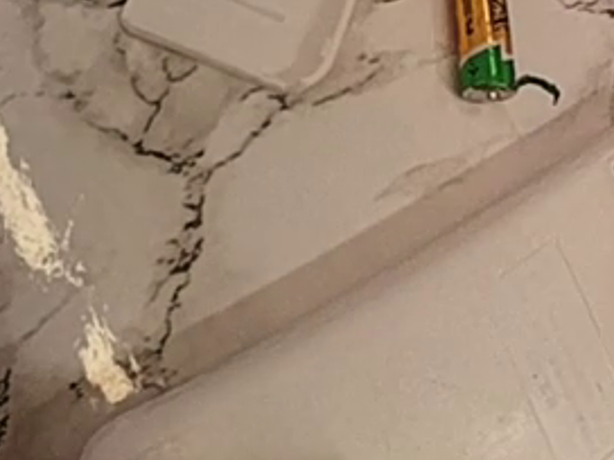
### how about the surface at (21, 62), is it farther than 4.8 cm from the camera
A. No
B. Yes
B. Yes

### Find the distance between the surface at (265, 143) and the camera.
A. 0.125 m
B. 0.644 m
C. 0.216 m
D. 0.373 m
A. 0.125 m

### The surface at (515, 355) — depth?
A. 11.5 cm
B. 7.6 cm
A. 11.5 cm

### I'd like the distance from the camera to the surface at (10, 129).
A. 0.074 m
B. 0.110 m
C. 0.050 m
B. 0.110 m

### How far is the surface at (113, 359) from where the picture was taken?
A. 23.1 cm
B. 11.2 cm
B. 11.2 cm

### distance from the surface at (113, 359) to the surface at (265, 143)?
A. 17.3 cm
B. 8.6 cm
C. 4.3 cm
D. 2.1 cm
C. 4.3 cm

